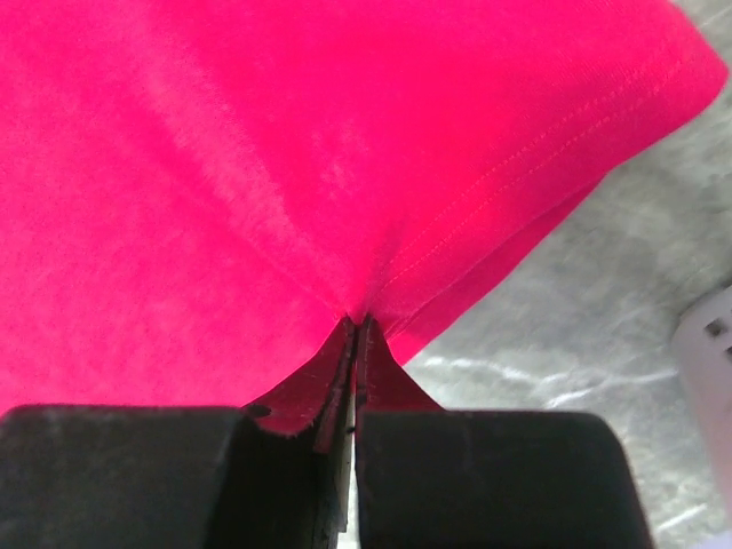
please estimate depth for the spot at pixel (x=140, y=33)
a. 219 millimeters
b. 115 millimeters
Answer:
b
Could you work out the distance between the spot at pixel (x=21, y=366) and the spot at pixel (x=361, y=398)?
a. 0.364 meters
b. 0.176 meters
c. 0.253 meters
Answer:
b
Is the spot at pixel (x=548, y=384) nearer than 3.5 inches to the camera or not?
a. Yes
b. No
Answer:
b
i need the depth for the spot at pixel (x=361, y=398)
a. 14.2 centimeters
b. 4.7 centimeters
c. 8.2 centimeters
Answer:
c
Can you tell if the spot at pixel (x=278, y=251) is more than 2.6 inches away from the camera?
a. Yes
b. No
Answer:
a
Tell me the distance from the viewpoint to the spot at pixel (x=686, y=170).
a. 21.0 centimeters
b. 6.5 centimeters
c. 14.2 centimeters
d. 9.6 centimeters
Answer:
c
